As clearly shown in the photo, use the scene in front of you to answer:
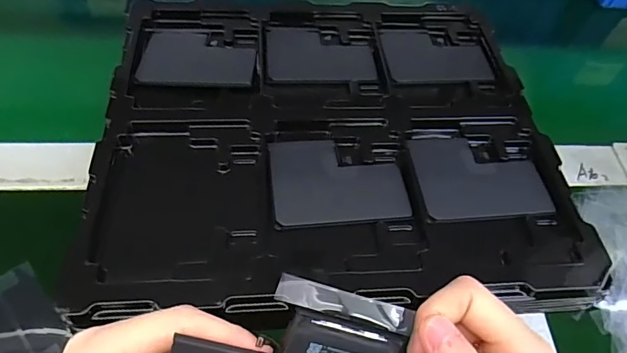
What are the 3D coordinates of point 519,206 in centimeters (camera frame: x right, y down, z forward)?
(13.9, 2.0, 29.5)

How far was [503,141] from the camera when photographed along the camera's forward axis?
0.33 metres

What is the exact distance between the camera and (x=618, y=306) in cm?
29.4

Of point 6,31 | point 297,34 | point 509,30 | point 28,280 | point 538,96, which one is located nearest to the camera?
point 28,280

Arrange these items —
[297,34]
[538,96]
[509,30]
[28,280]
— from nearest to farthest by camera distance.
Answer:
[28,280], [297,34], [509,30], [538,96]

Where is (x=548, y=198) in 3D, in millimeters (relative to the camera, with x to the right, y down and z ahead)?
(160, 15, 300)

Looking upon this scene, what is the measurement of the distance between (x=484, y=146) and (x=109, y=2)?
17.51 inches

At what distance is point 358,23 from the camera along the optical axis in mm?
401

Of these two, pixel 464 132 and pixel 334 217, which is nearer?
pixel 334 217

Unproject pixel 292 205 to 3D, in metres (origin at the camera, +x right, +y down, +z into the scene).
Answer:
(-0.014, 0.019, 0.286)

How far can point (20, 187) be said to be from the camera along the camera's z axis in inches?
12.31

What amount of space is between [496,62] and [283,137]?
0.21m

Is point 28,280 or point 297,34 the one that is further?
point 297,34

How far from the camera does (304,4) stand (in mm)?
412

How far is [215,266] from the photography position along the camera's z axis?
0.25m

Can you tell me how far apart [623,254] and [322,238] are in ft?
0.73

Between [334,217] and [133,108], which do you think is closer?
[334,217]

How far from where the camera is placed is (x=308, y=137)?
319mm

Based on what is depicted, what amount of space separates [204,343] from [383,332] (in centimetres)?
7.4

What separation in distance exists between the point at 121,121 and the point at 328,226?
16.4 cm

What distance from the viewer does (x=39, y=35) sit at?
154.8cm

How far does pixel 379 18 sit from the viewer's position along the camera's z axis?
403mm

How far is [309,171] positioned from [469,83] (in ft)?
0.55
